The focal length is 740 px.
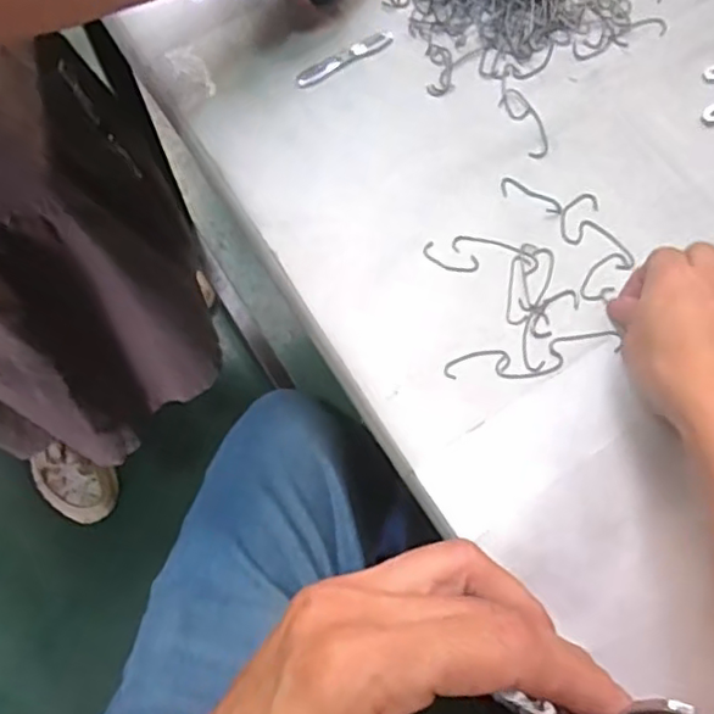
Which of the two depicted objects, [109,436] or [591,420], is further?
[109,436]

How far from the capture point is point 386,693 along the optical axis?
171mm

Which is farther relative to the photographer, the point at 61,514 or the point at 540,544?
the point at 61,514

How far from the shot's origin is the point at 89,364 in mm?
924

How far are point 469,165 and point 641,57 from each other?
13.8 cm

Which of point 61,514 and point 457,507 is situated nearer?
point 457,507

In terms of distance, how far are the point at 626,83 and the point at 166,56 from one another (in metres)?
0.292

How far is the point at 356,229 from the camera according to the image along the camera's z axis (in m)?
0.433

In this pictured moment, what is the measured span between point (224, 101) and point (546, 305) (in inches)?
9.21

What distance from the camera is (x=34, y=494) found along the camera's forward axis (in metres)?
1.112

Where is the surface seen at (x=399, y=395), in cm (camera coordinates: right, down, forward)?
(2.3, 2.1, 40.3)

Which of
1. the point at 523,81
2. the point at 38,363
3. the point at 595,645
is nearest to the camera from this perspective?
the point at 595,645

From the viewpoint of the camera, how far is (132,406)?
1.015m

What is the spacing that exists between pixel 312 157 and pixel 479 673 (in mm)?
344

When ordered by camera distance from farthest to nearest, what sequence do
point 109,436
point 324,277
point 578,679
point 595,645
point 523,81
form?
point 109,436, point 523,81, point 324,277, point 595,645, point 578,679

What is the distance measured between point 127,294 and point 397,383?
38.6 centimetres

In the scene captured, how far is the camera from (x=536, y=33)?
0.473 metres

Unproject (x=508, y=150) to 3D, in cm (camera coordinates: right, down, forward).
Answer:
(9.2, -12.5, 44.9)

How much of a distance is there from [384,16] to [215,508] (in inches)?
13.78

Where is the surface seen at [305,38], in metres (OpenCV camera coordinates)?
(-0.034, -0.207, 0.481)

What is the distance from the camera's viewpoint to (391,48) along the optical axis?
0.476 meters

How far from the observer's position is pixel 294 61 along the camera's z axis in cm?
47.5

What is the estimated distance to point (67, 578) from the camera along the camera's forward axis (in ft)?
3.667
